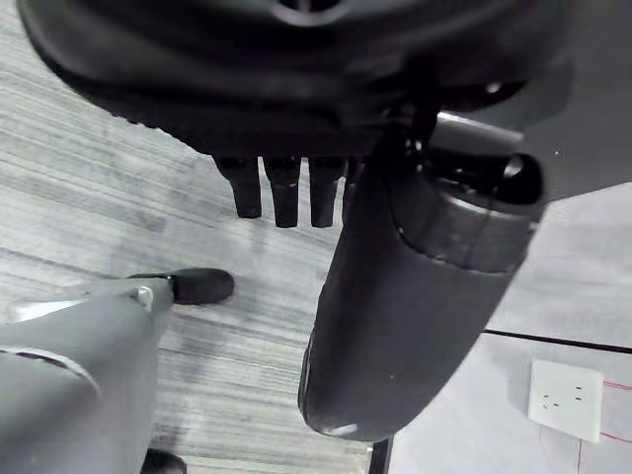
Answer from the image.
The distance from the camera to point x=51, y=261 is 20.5 in.
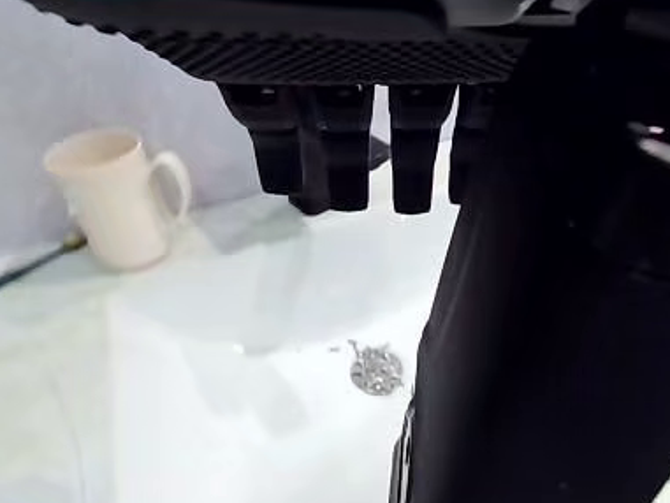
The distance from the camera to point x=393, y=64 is 2.9 in.
